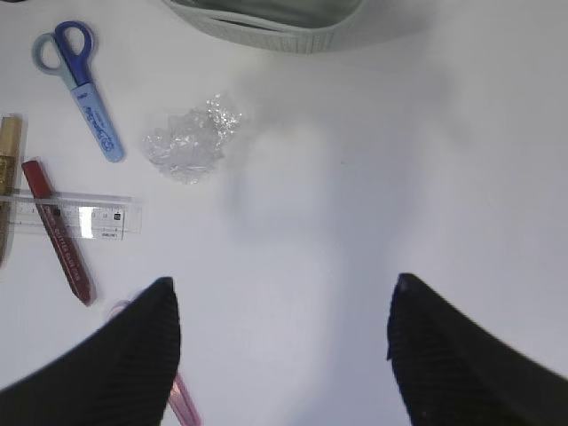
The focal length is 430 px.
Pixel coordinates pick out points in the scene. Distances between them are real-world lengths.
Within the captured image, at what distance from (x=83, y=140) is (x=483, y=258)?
0.345 m

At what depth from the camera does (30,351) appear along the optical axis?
37.4cm

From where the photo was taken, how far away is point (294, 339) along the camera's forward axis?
0.362 meters

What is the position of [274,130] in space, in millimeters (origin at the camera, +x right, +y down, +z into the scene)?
(-9, -54, 363)

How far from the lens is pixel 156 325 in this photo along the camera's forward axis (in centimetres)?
9.9

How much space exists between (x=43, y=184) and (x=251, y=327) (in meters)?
0.210

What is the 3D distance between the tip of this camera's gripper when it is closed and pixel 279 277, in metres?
0.245

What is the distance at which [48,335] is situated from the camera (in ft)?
1.224

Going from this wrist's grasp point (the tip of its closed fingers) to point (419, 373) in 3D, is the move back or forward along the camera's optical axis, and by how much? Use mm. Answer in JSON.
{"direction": "back", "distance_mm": 23}

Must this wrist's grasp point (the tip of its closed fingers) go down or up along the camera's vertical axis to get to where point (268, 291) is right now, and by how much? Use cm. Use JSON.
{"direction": "down", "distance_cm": 5.4}

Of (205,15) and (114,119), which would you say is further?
(114,119)

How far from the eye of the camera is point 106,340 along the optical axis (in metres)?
0.085

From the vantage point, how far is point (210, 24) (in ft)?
0.982

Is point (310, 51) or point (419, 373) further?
point (310, 51)

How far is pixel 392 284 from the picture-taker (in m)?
0.357

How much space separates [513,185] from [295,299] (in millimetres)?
199

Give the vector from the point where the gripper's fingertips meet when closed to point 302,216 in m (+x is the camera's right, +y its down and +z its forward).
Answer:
(0.015, -0.008, 0.240)

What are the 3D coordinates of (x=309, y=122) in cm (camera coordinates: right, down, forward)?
(2.0, -6.1, 36.1)

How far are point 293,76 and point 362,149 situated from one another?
3.28 inches

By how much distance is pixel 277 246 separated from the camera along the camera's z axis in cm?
36.2

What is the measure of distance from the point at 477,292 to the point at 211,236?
221 millimetres

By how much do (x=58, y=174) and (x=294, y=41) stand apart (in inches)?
9.02

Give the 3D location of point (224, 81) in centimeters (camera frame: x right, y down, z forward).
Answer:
(-5.1, -9.6, 36.5)

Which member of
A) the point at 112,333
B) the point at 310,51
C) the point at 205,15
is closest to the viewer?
the point at 112,333

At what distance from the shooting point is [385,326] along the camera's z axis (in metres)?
0.357

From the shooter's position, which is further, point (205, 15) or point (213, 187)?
point (213, 187)

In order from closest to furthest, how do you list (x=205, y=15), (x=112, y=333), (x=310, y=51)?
(x=112, y=333) < (x=205, y=15) < (x=310, y=51)
